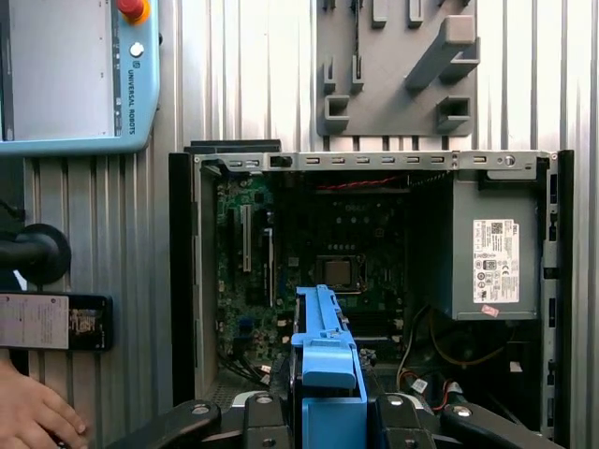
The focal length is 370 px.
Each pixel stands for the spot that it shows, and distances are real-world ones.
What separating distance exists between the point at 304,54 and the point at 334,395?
469mm

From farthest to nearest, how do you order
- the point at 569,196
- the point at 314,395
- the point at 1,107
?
the point at 1,107, the point at 569,196, the point at 314,395

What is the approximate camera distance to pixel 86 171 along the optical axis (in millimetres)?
500

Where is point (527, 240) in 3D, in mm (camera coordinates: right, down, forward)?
(210, 11, 338)

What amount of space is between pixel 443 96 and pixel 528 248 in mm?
244

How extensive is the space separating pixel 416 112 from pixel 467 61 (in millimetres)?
82

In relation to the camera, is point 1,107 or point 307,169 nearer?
point 307,169

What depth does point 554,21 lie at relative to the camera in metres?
0.490

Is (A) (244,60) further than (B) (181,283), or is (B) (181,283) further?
(A) (244,60)

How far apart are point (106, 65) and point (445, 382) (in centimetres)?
57.2

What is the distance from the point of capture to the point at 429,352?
1.601 ft

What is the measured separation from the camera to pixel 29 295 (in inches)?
19.54

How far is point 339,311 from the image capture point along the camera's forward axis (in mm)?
205

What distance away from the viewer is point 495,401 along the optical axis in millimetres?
409

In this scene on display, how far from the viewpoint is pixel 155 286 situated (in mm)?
502

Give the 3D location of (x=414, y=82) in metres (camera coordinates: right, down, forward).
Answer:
(0.146, -0.187, 0.471)

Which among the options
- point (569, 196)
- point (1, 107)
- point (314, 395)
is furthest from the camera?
point (1, 107)

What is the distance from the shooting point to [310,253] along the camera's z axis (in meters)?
0.482

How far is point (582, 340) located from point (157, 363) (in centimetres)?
58.1

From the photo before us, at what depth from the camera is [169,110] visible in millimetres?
498

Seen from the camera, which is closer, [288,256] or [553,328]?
[553,328]

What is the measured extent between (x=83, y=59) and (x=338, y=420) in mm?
530

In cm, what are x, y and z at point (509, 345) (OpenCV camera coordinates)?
(19.9, 11.1, 34.7)
